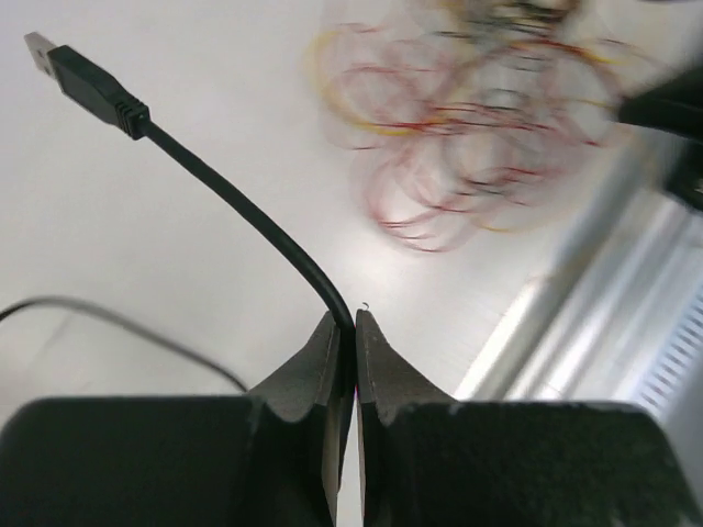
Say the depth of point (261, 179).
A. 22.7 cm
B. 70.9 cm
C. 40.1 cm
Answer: C.
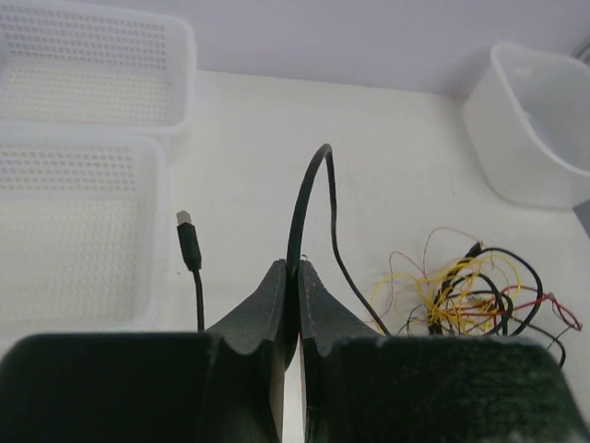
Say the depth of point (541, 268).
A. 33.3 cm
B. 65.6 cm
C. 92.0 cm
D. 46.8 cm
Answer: B.
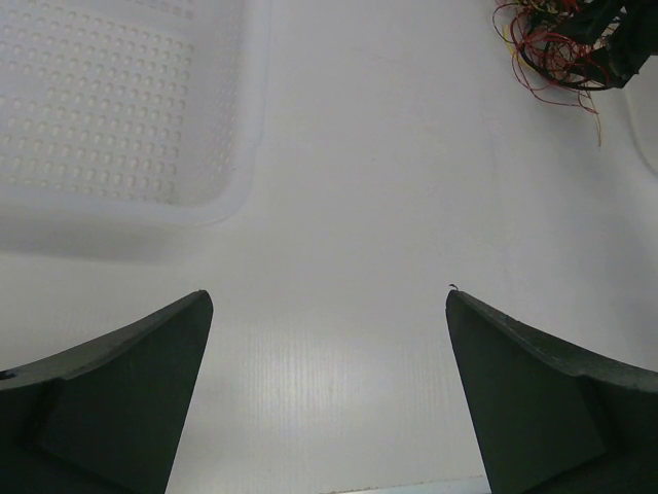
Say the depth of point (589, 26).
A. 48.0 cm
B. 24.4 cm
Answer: A.
